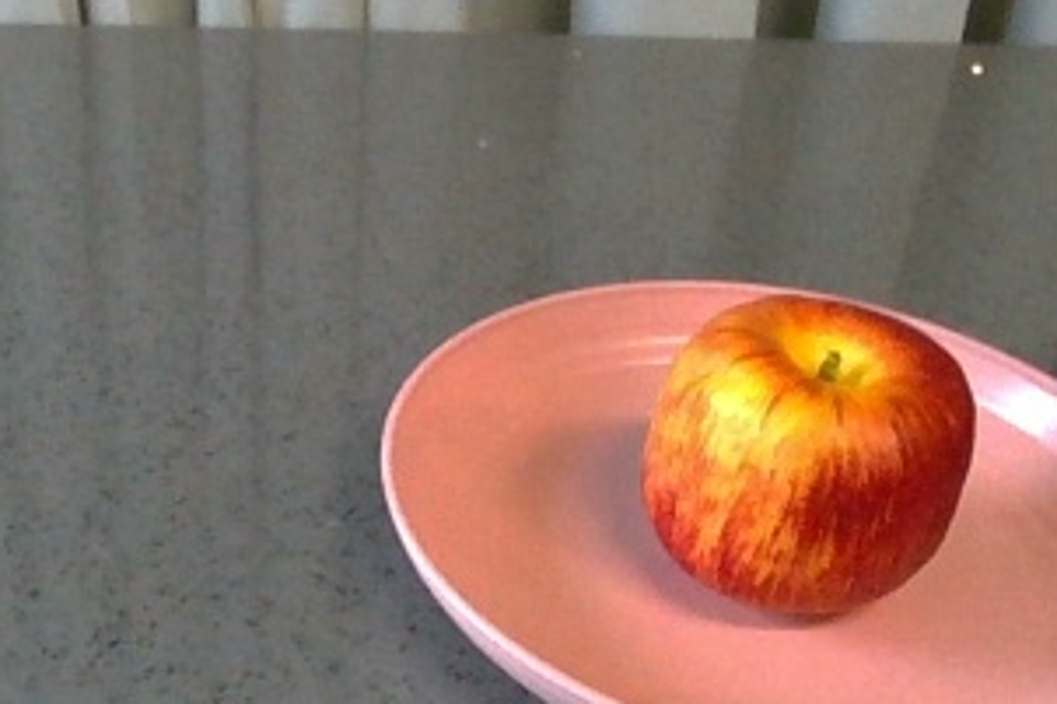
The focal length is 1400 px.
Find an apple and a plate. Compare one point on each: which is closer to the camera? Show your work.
Apple: pixel (813, 450), depth ≈ 29.1 cm
Plate: pixel (544, 600), depth ≈ 33.1 cm
Compare the depths: 29.1 < 33.1
Answer: apple
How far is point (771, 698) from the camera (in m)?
0.305
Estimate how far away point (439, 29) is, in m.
0.737
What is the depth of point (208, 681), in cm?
31.2
